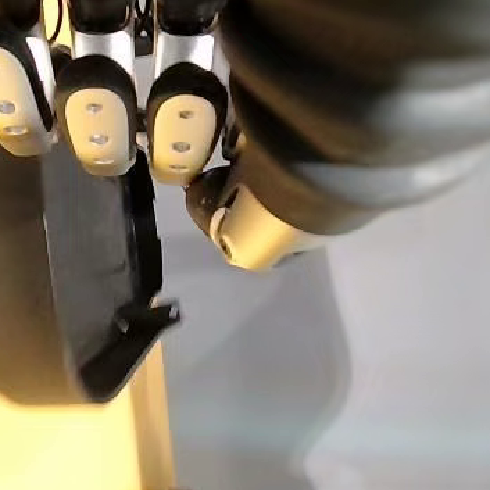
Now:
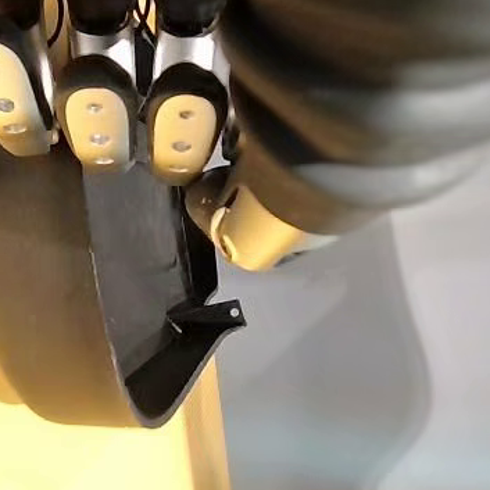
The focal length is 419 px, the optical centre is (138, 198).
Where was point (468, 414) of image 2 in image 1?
[382, 392]
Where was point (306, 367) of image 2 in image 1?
[245, 352]
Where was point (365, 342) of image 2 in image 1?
[298, 329]
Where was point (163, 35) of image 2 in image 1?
on the gripper
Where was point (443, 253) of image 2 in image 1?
[367, 250]
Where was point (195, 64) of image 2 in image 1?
on the gripper
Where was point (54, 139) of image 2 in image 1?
on the gripper
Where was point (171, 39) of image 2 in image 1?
on the gripper
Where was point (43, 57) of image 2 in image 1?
on the gripper
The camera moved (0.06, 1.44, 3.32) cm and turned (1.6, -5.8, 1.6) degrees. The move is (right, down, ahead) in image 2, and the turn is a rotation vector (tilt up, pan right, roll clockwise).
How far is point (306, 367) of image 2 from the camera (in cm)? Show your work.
In image 1: (245, 352)
Lens distortion: small
Corrected for the turn = (245, 352) rotated by (-1.6, 5.8, -1.6) degrees = (298, 367)
Parallax in x = 298 - 306 = -8 px, too small to triangulate
Estimated depth ~ 68.0 cm
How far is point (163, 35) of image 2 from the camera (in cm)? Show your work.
In image 1: it moves with the camera, so can't triangulate
Estimated depth ~ 9.7 cm
